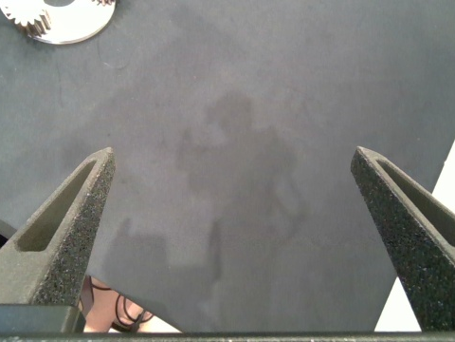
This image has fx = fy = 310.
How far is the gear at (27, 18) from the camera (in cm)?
34.8
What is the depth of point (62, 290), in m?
0.079
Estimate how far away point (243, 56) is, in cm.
41.2
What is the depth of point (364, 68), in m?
0.443
